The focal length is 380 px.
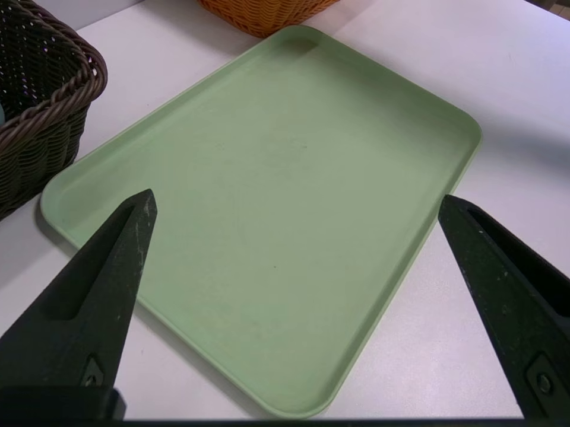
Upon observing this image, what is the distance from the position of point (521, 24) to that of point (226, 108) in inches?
20.33

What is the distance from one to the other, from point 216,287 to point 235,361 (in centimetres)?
5.6

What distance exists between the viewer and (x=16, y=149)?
223mm

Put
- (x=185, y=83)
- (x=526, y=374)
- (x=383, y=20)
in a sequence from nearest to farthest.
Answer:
(x=526, y=374) → (x=185, y=83) → (x=383, y=20)

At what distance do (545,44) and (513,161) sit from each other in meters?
0.289

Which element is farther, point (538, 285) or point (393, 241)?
point (393, 241)

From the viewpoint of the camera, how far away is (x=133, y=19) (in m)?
0.455

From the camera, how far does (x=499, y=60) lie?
53.9 cm

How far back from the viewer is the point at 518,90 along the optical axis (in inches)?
19.90

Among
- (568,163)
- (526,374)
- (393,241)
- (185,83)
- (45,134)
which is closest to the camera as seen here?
(526,374)

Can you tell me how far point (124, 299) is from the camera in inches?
3.59

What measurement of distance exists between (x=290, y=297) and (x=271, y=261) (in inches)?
1.28

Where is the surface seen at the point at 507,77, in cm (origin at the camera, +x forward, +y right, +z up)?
(51.9, 29.6, 18.1)

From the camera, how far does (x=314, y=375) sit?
0.264m

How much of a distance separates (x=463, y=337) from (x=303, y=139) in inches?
8.94

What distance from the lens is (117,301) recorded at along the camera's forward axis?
0.085m

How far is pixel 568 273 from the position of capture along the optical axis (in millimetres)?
355

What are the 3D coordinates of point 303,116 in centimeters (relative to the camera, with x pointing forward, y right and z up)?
(40.6, 1.8, 10.2)

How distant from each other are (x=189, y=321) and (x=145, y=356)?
3.7 centimetres

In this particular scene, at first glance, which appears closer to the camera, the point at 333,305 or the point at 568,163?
the point at 333,305

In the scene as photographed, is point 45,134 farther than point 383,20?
No

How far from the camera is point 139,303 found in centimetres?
26.4

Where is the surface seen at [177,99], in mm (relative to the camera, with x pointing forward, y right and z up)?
(372, -106, 112)
